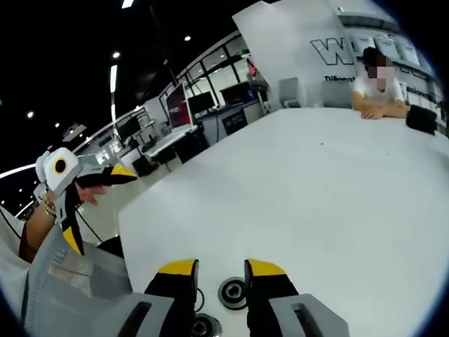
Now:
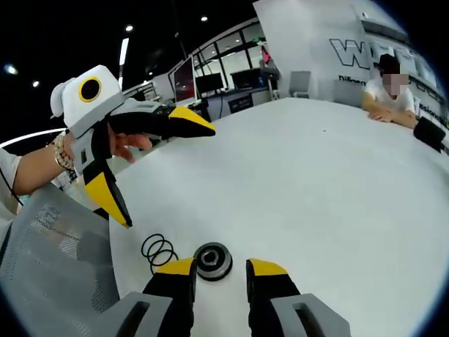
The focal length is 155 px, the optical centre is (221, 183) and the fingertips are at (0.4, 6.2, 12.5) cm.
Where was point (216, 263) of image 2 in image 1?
[240, 295]
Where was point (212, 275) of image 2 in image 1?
[236, 306]
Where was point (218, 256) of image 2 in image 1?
[241, 289]
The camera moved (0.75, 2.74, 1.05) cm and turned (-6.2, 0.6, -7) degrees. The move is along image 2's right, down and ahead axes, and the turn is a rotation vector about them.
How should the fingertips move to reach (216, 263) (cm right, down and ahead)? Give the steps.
Same point in image 1: (240, 295)
Lens distortion: too large to triangulate
Estimated depth ≈ 14.1 cm
Right of the camera ≈ -0.5 cm
Down from the camera ≈ 8.1 cm
From the fingertips = (right, down, depth) - fingertips = (-0.5, 8.1, 14.1) - (0.4, 6.2, 12.5) = (-0.9, 1.9, 1.6) cm
If I closed now, would that point be between the fingertips? no
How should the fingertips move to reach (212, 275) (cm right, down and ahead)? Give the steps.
Same point in image 1: (236, 306)
Lens distortion: too large to triangulate
Estimated depth ≈ 13.5 cm
Right of the camera ≈ -0.9 cm
Down from the camera ≈ 9.3 cm
From the fingertips = (right, down, depth) - fingertips = (-0.9, 9.3, 13.5) - (0.4, 6.2, 12.5) = (-1.3, 3.1, 1.0) cm
If I closed now, would that point be between the fingertips? no
